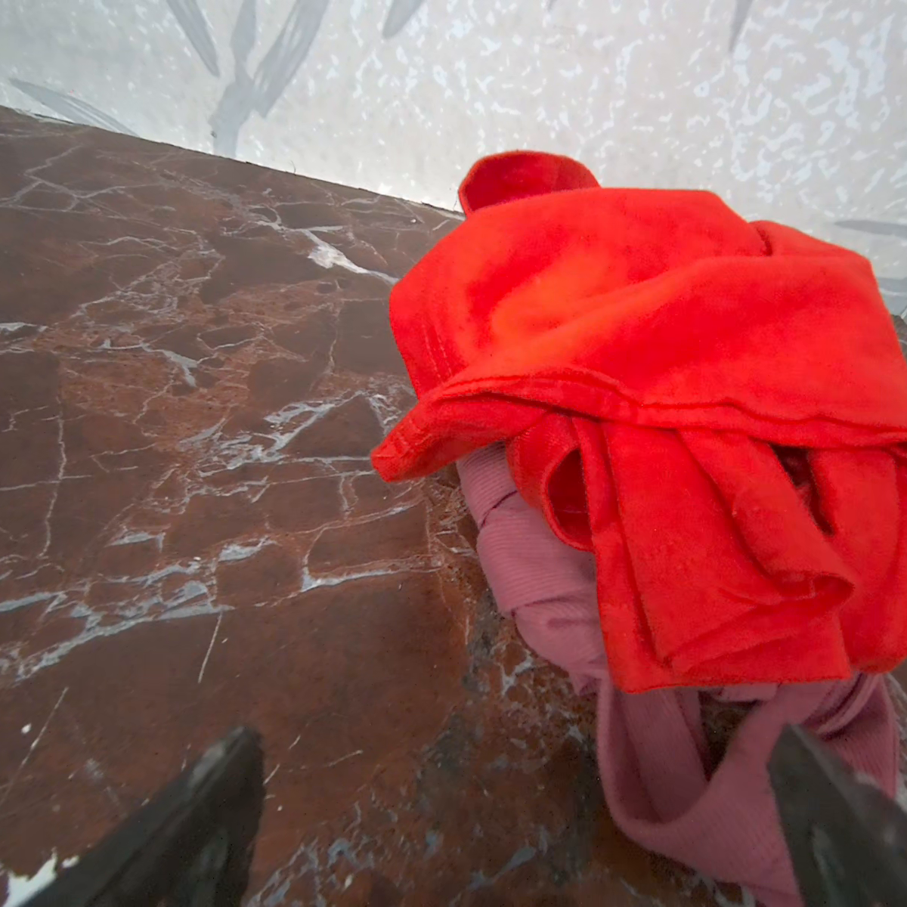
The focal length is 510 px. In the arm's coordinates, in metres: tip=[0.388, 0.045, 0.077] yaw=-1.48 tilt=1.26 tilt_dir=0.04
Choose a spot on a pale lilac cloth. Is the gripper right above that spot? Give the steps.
Pale lilac cloth: at (698, 817)
Where the gripper would land: (465, 838)
Offset right in the picture ~ 0.056 m
Offset up in the picture ~ 0.000 m
Picture right, in the arm's axes = (cos(yaw), sin(yaw)) = (cos(-1.48), sin(-1.48)) = (0.091, -0.996)
Picture up, in the arm's axes = (-sin(yaw), cos(yaw)) = (0.996, 0.091)
Move = offset right * picture right + offset up * picture up = 0.056 * (0.091, -0.996) + 0.000 * (0.996, 0.091) = (0.005, -0.056) m
Target = tip + move = (0.388, 0.045) + (0.005, -0.056) = (0.393, -0.011) m
Length of the move = sqrt(0.005**2 + (-0.056)**2) = 0.056 m
Lined up (within 0.02 m)? 0.056 >= 0.02, so no
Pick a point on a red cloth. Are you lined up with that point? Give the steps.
Red cloth: at (668, 345)
Where the gripper would land: (465, 838)
Offset right in the picture ~ 0.045 m
Offset up in the picture ~ 0.096 m
Picture right, in the arm's axes = (cos(yaw), sin(yaw)) = (cos(-1.48), sin(-1.48)) = (0.091, -0.996)
Picture up, in the arm's axes = (-sin(yaw), cos(yaw)) = (0.996, 0.091)
Move = offset right * picture right + offset up * picture up = 0.045 * (0.091, -0.996) + 0.096 * (0.996, 0.091) = (0.100, -0.036) m
Target = tip + move = (0.388, 0.045) + (0.100, -0.036) = (0.488, 0.009) m
Length of the move = sqrt(0.100**2 + (-0.036)**2) = 0.106 m
Lined up (within 0.02 m)? 0.106 >= 0.02, so no
